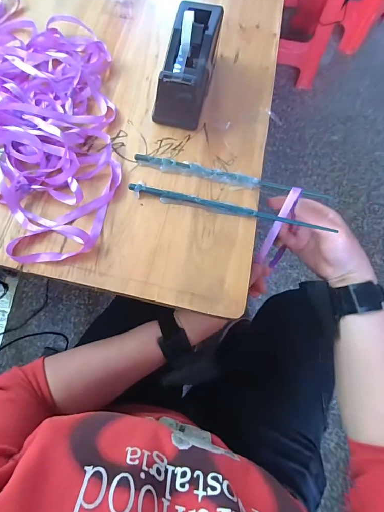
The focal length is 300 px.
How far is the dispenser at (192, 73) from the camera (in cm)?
38.5
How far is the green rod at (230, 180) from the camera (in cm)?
35.9
